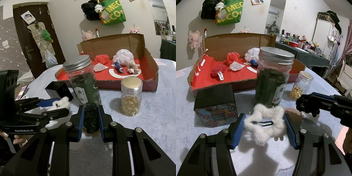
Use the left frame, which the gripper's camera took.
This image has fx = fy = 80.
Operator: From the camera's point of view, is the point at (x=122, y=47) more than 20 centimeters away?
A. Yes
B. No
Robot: A
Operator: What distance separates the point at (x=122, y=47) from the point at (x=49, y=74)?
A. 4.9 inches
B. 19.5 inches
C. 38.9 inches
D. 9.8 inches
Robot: B
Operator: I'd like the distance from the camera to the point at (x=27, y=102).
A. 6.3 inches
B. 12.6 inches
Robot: A
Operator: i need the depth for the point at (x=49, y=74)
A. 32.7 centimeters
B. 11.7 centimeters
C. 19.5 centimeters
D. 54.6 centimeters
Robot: D
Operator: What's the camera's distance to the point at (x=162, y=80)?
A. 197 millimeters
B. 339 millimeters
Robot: A
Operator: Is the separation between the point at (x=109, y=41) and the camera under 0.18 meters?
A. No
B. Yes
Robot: A
